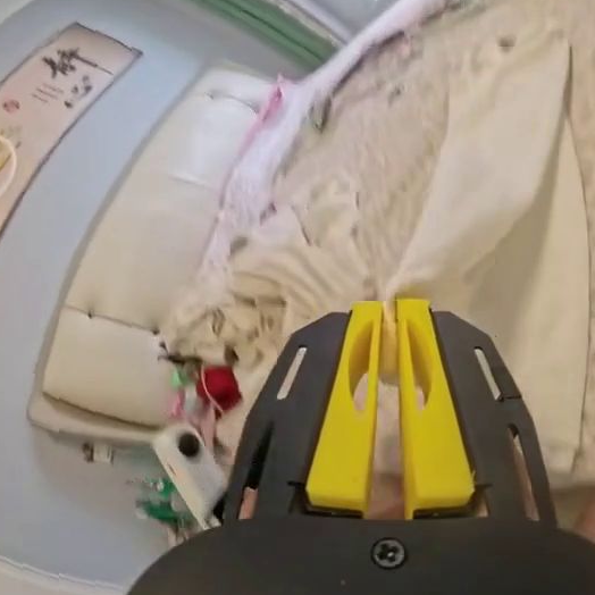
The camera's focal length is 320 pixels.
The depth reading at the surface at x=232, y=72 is 180.6 cm.
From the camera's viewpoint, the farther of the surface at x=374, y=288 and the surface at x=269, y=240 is the surface at x=269, y=240.
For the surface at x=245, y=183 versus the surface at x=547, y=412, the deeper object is the surface at x=245, y=183.
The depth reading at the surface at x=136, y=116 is 159.6 cm.
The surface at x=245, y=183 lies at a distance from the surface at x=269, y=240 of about 79.6 cm.
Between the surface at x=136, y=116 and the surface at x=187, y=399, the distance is 157.3 cm.
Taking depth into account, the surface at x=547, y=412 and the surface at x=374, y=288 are 32.5 cm apart.
